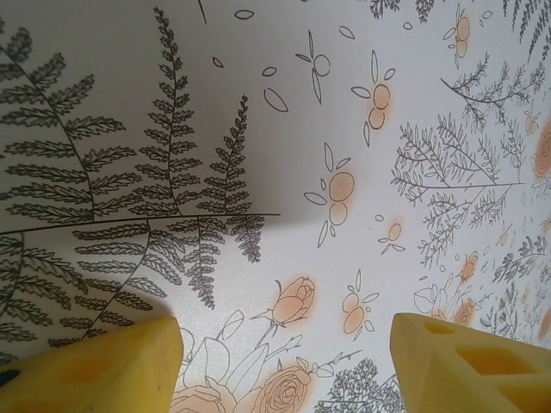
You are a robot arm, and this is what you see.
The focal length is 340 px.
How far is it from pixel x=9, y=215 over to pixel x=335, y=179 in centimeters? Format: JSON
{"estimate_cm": 9.1}
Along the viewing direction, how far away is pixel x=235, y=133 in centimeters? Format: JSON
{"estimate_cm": 9.2}
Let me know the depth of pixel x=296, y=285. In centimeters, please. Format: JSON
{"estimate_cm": 11.8}
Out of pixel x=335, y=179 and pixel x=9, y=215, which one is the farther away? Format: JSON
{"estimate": "pixel x=335, y=179"}
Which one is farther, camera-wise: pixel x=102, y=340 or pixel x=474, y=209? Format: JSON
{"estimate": "pixel x=474, y=209"}
